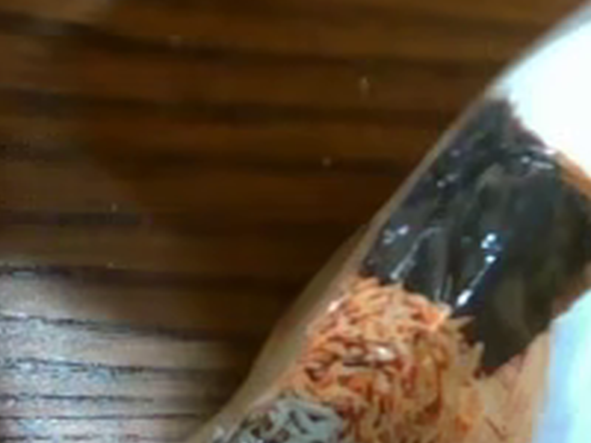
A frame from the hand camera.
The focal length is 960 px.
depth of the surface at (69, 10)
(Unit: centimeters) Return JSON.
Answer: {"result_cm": 7.1}
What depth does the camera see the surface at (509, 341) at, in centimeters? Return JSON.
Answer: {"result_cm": 9.2}
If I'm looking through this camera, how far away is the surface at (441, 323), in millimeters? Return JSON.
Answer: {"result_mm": 89}
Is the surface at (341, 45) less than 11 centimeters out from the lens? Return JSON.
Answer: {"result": true}
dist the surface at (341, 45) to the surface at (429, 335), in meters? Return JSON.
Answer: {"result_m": 0.028}
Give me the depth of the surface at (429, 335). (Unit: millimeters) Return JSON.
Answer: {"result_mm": 89}
